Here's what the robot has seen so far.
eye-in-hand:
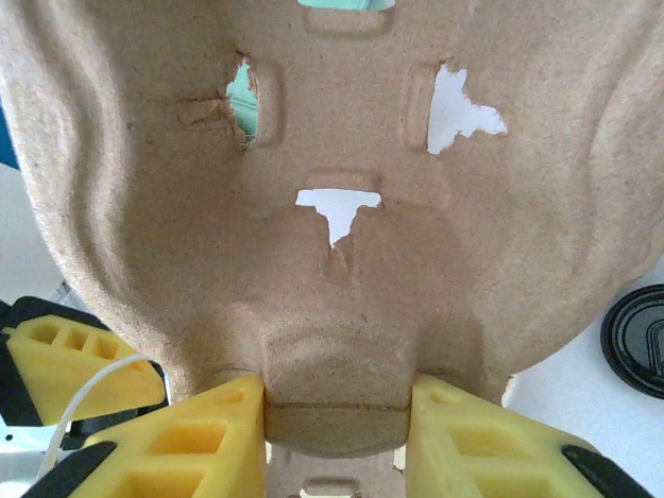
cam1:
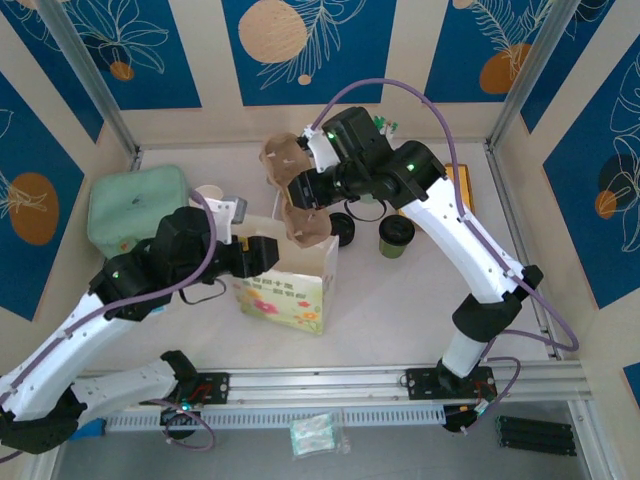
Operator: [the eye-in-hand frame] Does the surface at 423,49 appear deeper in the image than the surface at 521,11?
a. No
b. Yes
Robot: b
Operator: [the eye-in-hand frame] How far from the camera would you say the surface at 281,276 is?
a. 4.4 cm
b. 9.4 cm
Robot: b
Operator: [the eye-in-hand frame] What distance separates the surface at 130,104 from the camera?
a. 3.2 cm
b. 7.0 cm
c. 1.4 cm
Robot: b
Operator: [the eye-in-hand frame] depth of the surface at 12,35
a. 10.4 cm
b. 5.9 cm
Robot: b
